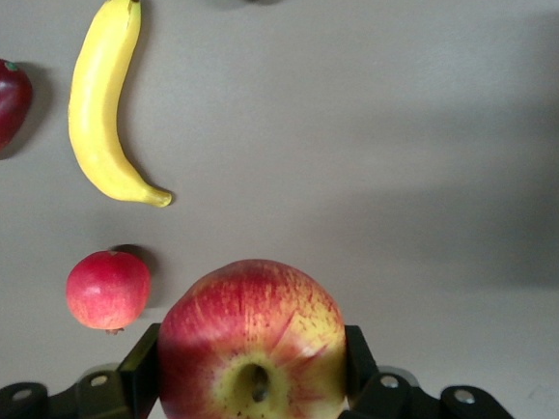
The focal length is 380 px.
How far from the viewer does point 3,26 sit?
350 millimetres

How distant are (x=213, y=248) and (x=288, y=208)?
9.1 centimetres

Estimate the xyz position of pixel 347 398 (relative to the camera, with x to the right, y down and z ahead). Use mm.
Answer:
(25, 70, 137)

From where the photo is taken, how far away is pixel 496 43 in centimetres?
33.2

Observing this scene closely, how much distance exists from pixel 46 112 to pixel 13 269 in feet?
0.610

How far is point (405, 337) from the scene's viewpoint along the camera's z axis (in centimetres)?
41.6

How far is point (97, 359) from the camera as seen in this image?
0.447 m

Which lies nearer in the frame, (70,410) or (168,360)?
(70,410)

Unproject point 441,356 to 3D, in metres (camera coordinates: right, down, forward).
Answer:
(0.183, 0.166, 0.420)

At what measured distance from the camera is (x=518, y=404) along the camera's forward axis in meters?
0.432

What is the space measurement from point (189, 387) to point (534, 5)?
0.398 m

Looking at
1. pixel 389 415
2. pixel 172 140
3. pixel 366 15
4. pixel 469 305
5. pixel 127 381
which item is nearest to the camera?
pixel 389 415

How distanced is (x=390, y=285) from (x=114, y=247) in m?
0.301

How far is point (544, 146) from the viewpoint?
0.353 metres

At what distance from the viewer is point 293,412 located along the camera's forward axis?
12.5cm

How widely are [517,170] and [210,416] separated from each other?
36.2 cm

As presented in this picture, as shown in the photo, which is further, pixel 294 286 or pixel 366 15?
pixel 366 15

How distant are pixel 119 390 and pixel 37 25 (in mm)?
376

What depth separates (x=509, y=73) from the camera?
1.109 feet

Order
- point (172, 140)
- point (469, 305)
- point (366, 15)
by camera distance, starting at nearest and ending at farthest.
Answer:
point (366, 15)
point (172, 140)
point (469, 305)

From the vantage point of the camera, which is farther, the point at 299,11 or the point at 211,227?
the point at 211,227

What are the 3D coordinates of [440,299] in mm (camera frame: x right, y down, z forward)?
(174, 97, 402)

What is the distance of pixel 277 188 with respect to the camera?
1.241ft
